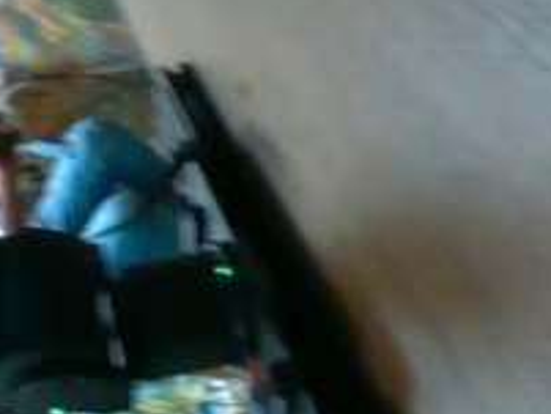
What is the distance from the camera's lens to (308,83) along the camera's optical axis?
41.2 centimetres

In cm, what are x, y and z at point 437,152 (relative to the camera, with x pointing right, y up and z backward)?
(5.5, 1.9, -31.6)

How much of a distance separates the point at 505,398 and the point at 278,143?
20.4 centimetres

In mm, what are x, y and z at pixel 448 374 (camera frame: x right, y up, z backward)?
(61, -61, -332)

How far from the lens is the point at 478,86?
287 mm

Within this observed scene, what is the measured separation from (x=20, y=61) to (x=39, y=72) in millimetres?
68

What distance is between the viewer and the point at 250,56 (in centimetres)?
48.5

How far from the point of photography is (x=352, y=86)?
1.221 feet

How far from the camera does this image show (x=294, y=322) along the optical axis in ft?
1.442

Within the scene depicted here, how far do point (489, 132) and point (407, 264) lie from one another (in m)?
0.080

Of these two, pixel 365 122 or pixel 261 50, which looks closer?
pixel 365 122

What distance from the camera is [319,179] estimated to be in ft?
1.375

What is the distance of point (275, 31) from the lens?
1.454ft

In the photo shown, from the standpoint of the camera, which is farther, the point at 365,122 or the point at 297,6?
the point at 297,6

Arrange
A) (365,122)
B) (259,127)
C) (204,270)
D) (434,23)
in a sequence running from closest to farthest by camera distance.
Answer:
(434,23)
(365,122)
(204,270)
(259,127)

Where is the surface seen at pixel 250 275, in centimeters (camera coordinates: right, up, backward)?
(-1.4, -3.5, -45.5)

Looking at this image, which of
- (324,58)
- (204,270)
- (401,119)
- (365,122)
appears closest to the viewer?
(401,119)

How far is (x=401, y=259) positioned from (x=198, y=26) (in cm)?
27.3

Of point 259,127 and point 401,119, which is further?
point 259,127

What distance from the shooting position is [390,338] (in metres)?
0.375

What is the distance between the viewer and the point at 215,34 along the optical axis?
21.21 inches

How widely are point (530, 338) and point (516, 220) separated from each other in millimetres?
36

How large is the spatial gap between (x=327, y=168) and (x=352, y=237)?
0.034 meters
